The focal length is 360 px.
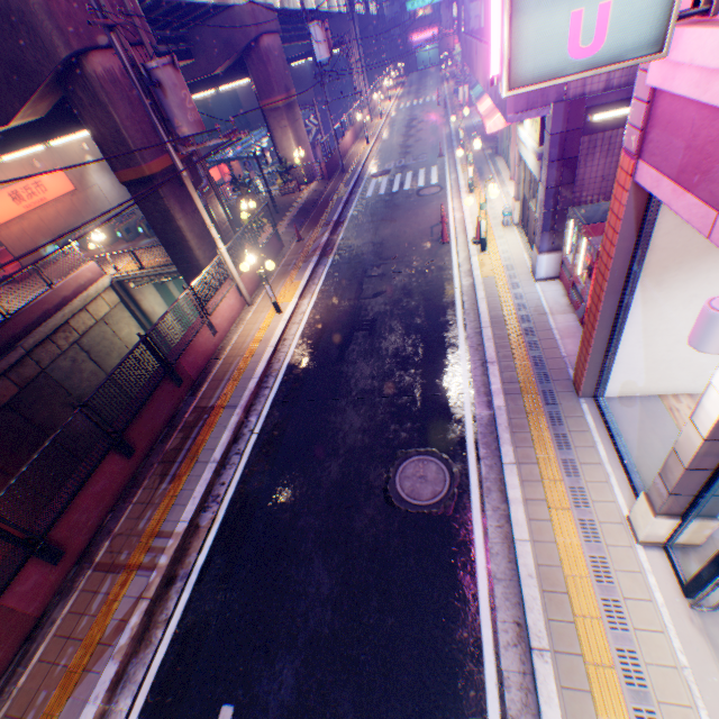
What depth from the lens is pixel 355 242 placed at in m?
16.4

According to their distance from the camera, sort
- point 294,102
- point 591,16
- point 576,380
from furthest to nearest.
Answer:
point 294,102 > point 576,380 > point 591,16

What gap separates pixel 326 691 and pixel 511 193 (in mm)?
17564

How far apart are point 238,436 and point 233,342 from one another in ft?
13.5

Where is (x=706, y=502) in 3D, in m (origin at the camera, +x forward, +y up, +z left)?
(4.45, -1.77, -4.29)

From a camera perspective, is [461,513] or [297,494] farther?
[297,494]

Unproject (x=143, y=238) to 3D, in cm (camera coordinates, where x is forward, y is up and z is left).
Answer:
(2409, 809, 1449)

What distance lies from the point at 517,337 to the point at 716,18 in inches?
258

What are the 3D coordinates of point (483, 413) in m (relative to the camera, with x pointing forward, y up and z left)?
(7.88, -1.19, -2.72)

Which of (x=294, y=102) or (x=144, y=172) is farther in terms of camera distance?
(x=294, y=102)

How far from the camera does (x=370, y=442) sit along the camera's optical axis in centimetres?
805

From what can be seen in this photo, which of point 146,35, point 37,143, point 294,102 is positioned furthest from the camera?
point 294,102

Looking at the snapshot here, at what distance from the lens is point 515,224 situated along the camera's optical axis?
44.0ft

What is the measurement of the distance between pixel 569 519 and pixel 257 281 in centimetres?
1303

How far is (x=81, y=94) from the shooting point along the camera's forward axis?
1047cm

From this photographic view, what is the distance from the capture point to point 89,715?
5.35 m

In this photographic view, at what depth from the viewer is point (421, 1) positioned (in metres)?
63.2

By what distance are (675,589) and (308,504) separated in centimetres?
583

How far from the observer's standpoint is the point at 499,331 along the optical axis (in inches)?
370

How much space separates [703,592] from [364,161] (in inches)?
1111

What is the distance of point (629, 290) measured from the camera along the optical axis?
5621 millimetres

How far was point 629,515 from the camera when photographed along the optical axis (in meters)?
5.47

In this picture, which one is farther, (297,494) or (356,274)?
(356,274)
